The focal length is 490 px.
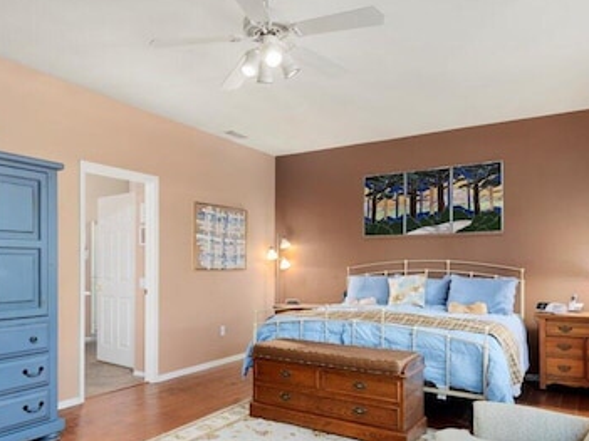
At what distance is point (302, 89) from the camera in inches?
183

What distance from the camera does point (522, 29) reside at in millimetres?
3565

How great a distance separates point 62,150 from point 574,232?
17.1 feet

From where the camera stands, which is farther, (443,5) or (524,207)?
(524,207)

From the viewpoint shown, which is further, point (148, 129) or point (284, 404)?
point (148, 129)

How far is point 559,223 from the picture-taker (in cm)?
557

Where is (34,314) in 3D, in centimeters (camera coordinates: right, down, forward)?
(-183, 66, 323)

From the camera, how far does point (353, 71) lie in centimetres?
416

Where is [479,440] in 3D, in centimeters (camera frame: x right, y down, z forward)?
(83, 101, 223)

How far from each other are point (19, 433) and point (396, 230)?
479 centimetres

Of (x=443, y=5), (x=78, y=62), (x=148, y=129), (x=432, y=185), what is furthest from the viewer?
(x=432, y=185)

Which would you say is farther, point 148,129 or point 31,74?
point 148,129

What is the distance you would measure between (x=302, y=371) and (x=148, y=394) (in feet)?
5.79

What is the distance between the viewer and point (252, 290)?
264 inches

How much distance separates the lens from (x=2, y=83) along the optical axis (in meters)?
3.79

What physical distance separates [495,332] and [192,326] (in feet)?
10.6

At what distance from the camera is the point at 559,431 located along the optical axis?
227cm

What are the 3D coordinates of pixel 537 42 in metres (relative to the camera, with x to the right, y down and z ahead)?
(1.70, -1.24, 3.79)

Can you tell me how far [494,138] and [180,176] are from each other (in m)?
3.60

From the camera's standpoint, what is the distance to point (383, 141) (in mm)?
6599

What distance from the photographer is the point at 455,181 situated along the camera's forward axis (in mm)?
6094

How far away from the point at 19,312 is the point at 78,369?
4.12 ft

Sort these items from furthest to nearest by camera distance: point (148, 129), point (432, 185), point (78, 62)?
point (432, 185) → point (148, 129) → point (78, 62)
